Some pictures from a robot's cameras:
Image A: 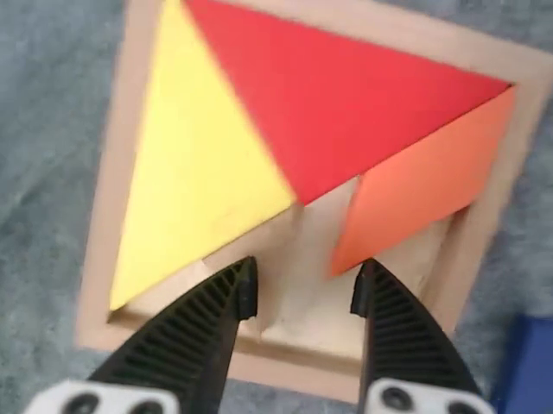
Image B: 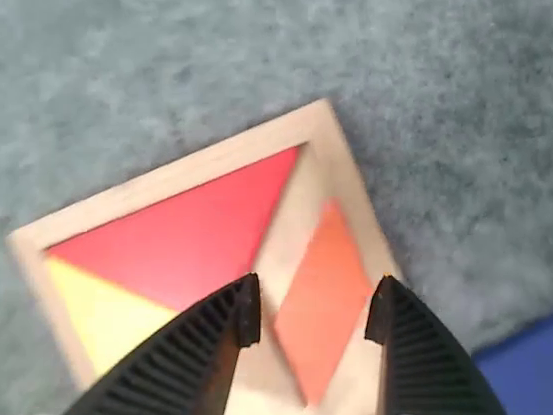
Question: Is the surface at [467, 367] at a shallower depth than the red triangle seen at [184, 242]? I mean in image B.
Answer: yes

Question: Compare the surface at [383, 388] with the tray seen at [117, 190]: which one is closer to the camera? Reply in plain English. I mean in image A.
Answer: Pretty sure it's the surface at [383, 388].

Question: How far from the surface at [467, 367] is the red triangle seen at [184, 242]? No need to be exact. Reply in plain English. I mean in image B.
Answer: roughly 103 mm

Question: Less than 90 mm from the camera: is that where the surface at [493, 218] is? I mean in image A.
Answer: no

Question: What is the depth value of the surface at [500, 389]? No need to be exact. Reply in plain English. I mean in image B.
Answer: Close to 154 mm.

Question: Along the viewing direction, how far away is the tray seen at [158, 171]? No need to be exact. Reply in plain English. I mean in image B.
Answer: 159 mm or so.

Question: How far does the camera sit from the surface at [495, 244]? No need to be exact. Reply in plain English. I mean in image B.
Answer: Depth: 153 mm.

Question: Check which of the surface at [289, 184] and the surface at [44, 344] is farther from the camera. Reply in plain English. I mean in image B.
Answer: It's the surface at [44, 344].

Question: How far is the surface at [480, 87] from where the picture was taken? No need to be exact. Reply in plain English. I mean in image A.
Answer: 121 mm from the camera.

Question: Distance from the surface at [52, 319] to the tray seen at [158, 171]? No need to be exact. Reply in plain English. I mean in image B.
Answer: Straight line: 73 mm.

